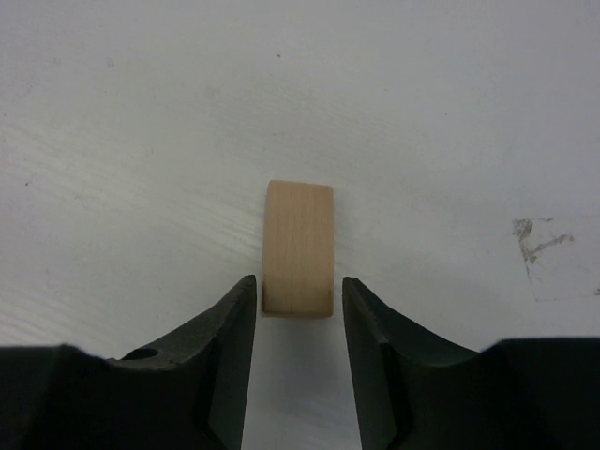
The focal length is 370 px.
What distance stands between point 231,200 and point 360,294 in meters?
0.085

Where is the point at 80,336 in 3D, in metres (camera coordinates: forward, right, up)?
(0.157, -0.098, -0.045)

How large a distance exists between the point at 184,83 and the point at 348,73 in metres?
0.082

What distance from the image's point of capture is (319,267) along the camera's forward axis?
0.467 feet

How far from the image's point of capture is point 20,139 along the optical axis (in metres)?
0.162

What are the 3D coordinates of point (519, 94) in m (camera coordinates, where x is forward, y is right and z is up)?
(0.201, 0.117, 0.075)

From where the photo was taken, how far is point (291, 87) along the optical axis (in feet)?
0.600

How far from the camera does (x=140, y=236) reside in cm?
16.5

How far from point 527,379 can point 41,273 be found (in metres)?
0.184

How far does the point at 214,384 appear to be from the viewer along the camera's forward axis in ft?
0.230

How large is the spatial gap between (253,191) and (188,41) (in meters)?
0.081

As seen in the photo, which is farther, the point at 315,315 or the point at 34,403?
the point at 315,315

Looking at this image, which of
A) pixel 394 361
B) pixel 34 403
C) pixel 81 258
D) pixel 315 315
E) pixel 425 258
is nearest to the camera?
pixel 34 403

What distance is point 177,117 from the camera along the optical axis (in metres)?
0.173

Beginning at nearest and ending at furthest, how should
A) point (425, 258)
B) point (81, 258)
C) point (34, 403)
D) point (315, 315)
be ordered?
point (34, 403) → point (315, 315) → point (81, 258) → point (425, 258)

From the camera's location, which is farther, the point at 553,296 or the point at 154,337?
the point at 553,296

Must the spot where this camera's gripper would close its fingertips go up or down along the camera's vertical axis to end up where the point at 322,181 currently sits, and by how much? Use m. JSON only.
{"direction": "up", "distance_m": 0.042}

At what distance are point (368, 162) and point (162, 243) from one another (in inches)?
4.15

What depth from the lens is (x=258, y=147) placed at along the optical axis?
0.177 metres

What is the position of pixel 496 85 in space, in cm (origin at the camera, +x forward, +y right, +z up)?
(20.0, 10.3, 7.9)

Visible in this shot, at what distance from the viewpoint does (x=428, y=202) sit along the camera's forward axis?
0.187 meters

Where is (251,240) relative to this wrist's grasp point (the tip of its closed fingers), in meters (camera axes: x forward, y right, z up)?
(0.022, -0.025, 0.013)

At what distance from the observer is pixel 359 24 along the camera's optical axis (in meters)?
0.192

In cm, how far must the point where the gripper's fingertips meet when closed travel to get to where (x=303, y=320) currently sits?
3.1

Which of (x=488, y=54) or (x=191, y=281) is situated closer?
(x=191, y=281)

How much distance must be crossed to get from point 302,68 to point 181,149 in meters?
0.072

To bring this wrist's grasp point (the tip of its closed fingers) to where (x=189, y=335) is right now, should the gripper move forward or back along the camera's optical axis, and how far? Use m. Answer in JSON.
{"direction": "back", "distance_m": 0.064}
